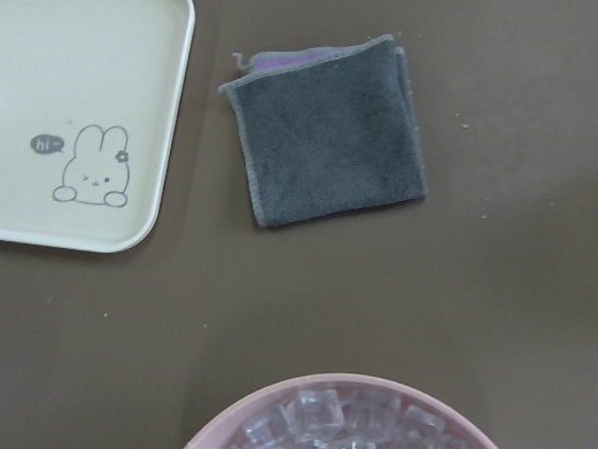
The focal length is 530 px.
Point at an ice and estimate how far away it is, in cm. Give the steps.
Position in the image: (316, 415)
Edges: (288, 414), (341, 412)
Apparent size = √((341 − 288)² + (414 − 412)²) = 53 px
True size ≈ 2.8 cm
Distance = focal length × true size ÷ apparent size = 530 × 2.8 ÷ 53 = 28.0 cm
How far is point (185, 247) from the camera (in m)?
0.384
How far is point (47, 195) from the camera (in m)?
0.402
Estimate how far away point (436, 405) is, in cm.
25.2
